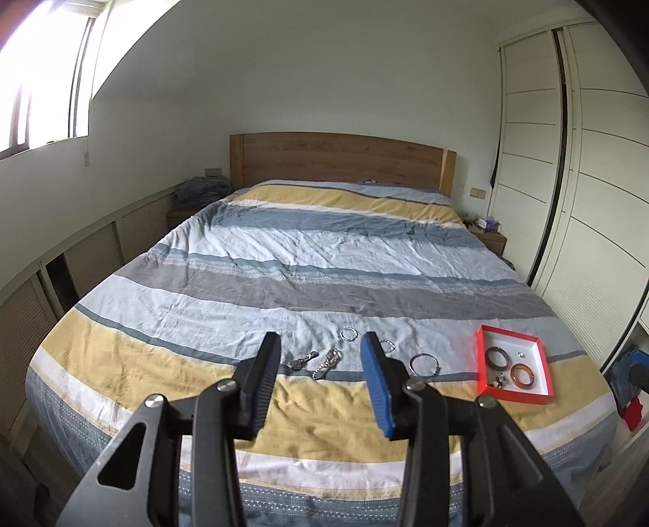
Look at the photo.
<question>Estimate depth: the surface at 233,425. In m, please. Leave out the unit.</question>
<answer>0.063</answer>
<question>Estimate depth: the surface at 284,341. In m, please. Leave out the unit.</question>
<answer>0.533</answer>
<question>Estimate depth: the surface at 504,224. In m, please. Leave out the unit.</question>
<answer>1.713</answer>
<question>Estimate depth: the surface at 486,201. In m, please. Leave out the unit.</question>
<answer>1.925</answer>
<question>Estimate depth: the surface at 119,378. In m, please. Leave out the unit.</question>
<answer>0.356</answer>
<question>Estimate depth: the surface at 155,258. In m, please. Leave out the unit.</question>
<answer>0.799</answer>
